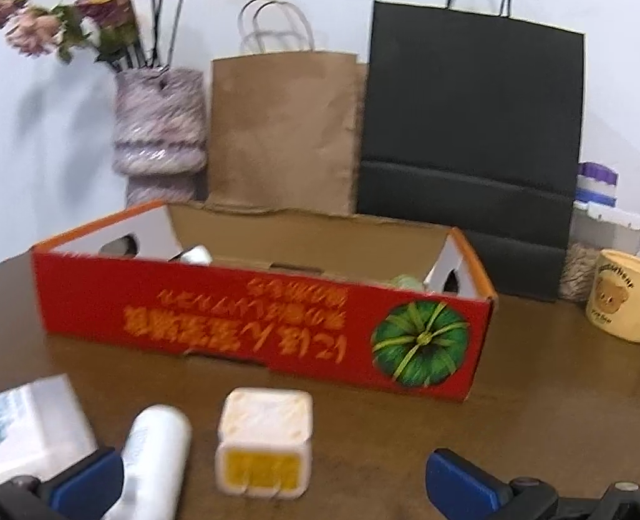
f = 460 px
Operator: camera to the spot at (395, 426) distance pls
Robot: It's roughly 24.9 cm from the lens.
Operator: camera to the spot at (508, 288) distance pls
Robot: It's roughly 51.3 cm from the lens.
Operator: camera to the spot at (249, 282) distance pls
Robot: It's roughly 27.8 cm from the lens.
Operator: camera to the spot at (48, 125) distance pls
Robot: It's roughly 72.9 cm from the lens.
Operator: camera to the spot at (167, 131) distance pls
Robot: It's roughly 56.5 cm from the lens.
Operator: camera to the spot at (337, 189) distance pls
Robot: It's roughly 58.0 cm from the lens.
